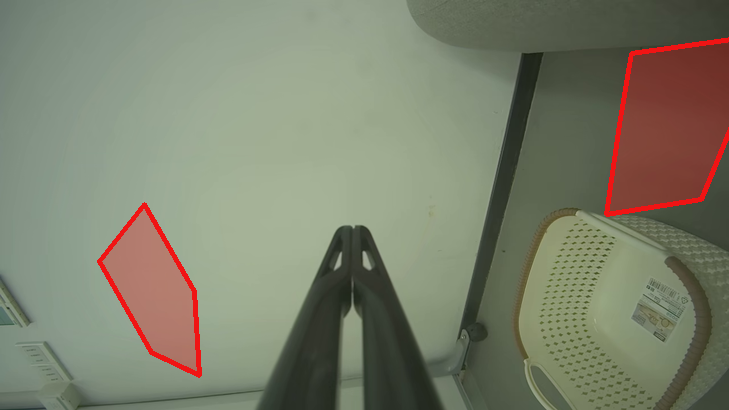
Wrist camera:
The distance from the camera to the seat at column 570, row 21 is 24.5 cm.
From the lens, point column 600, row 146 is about 47.3 cm away.
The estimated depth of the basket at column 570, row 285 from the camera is 49.4 cm.
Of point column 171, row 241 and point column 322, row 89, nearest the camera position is point column 322, row 89.
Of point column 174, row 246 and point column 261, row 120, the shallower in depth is point column 261, row 120.
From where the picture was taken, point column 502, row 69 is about 57.1 cm away.
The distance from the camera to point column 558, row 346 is 50.0 cm.
